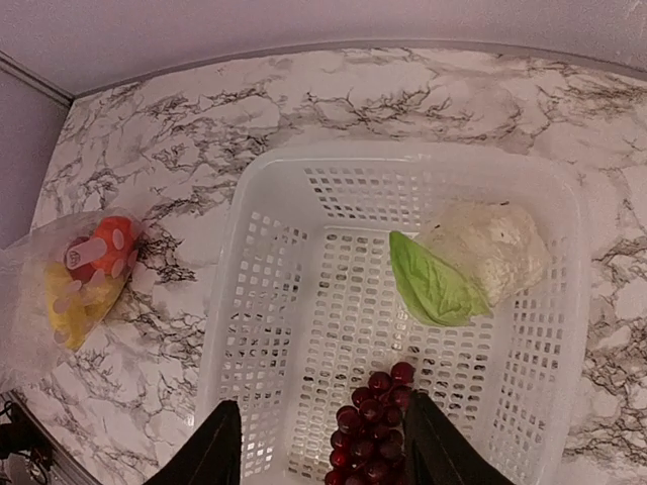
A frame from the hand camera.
the basket at (308, 317) axial distance ahead of gripper ... 21 cm
